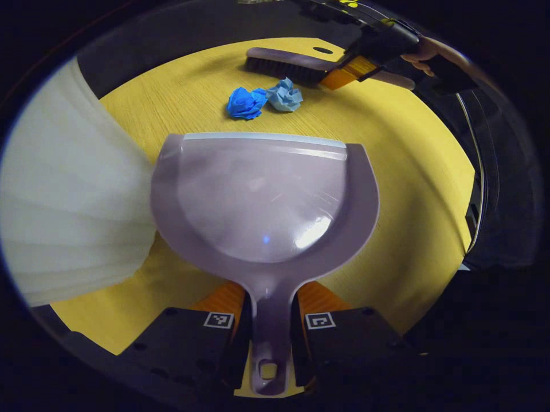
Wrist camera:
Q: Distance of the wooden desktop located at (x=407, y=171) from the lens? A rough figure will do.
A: 24 cm.
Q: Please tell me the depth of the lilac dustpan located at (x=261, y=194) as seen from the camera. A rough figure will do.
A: 16 cm from the camera.
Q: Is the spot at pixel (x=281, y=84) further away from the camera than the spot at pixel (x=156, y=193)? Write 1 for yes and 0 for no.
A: 1
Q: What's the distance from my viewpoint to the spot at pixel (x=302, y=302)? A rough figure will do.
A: It's roughly 9 cm from the lens.
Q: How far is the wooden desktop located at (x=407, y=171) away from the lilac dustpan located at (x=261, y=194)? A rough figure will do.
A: Straight line: 24 cm.
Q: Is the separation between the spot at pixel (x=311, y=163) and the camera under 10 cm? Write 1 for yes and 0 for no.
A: 0
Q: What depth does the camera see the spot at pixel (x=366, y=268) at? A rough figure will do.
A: Estimated at 20 cm.
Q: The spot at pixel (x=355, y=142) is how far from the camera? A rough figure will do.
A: It's 22 cm away.
